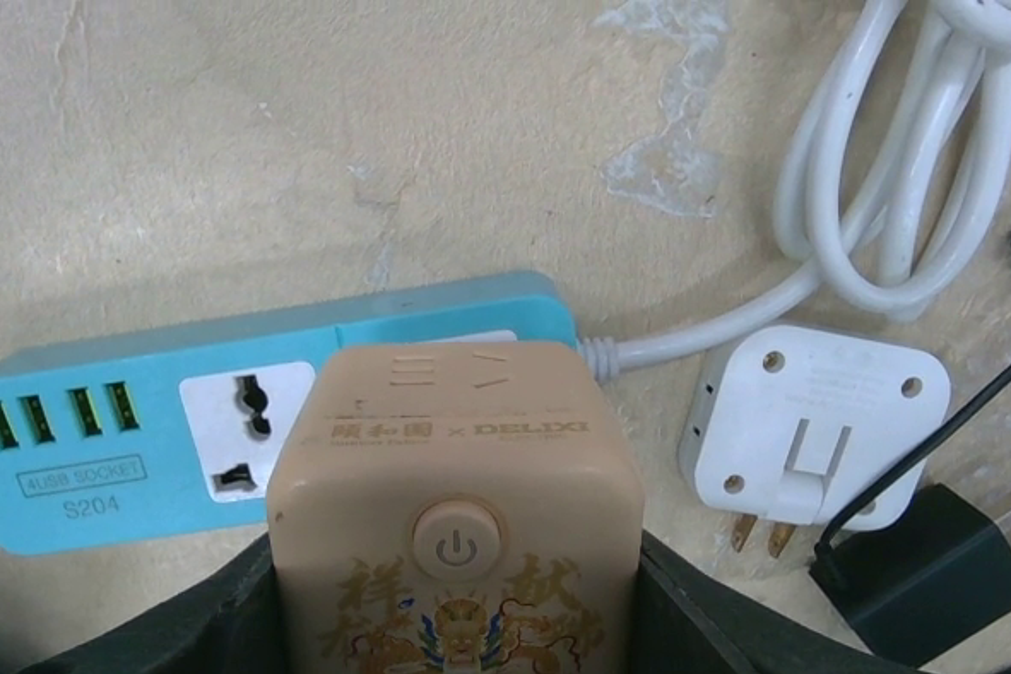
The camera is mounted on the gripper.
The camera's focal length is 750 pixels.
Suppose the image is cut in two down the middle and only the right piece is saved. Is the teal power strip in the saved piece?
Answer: No
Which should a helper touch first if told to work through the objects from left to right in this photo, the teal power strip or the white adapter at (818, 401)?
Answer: The teal power strip
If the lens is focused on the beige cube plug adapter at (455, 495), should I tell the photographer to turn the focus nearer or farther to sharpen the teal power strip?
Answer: Farther
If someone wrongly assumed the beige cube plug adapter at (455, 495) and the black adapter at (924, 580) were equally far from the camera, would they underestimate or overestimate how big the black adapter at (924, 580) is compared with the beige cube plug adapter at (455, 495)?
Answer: Underestimate
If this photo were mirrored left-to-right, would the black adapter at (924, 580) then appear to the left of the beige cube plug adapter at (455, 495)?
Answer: Yes
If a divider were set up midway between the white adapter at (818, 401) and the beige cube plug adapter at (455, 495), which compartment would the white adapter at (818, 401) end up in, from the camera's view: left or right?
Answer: Right
